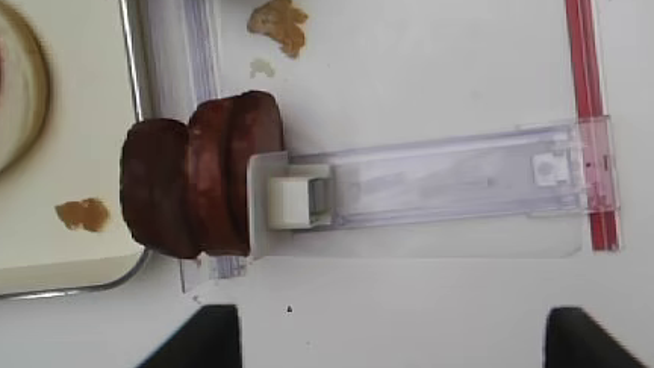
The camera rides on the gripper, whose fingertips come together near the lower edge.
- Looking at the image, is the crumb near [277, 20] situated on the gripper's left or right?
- For the crumb near [277, 20], it's left.
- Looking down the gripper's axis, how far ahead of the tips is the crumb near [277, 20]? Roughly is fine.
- 22cm more.
